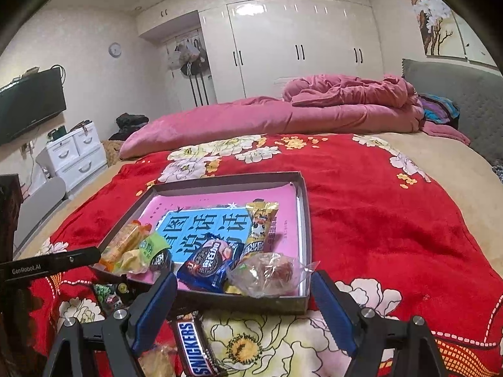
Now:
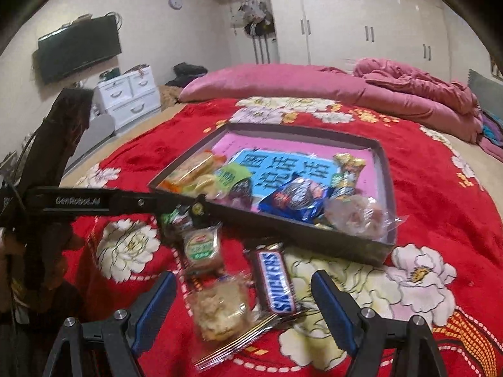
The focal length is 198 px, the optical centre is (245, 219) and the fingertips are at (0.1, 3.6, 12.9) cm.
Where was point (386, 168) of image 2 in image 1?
[306, 204]
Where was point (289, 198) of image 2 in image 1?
[200, 265]
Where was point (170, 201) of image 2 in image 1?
[103, 279]
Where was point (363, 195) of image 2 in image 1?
[281, 240]
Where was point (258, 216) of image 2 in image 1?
[173, 289]
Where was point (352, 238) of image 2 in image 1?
[259, 299]
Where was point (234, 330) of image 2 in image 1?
out of view
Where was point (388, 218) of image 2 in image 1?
[300, 268]
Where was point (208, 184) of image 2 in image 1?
[132, 259]
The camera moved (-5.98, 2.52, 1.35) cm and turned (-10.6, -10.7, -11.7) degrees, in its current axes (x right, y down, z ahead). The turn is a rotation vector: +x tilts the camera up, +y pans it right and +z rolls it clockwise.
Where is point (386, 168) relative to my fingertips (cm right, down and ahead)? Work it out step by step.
Same point in image 1: (306, 204)
Lens distortion: too large to triangulate
Estimated depth ~ 21.1 cm
Right of the camera ~ 19.1 cm
Down from the camera ~ -6.9 cm
From the fingertips = (right, down, depth) - fingertips = (19.1, -6.9, 21.1) - (0.1, 3.6, 12.9) = (19.0, -10.5, 8.2) cm
Between the fingers? no
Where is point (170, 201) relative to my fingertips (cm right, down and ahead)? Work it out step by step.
Same point in image 1: (103, 279)
Lens distortion: too large to triangulate
Estimated depth ~ 17.1 cm
Right of the camera ~ -6.9 cm
Down from the camera ~ -1.7 cm
From the fingertips = (right, down, depth) - fingertips = (-6.9, -1.7, 17.1) - (0.1, 3.6, 12.9) = (-7.0, -5.3, 4.2) cm
Between the fingers? no
